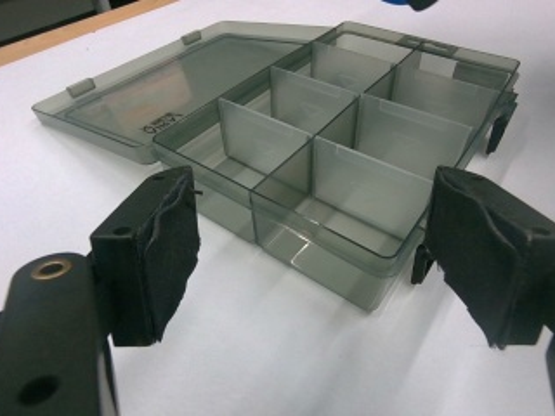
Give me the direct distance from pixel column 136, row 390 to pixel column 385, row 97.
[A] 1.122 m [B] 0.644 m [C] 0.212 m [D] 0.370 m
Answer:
[C]
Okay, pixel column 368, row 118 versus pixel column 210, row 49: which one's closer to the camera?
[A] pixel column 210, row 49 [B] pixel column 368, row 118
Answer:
[B]
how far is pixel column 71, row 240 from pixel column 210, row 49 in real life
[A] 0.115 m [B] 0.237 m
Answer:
[B]
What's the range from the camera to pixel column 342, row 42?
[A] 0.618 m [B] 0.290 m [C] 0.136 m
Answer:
[B]
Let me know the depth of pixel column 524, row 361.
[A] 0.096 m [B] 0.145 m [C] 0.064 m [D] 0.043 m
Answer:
[B]
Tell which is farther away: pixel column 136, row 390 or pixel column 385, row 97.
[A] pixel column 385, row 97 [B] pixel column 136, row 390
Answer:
[A]
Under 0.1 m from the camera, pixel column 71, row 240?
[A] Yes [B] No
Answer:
[B]
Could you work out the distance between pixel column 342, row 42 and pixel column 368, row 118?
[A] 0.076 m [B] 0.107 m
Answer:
[B]
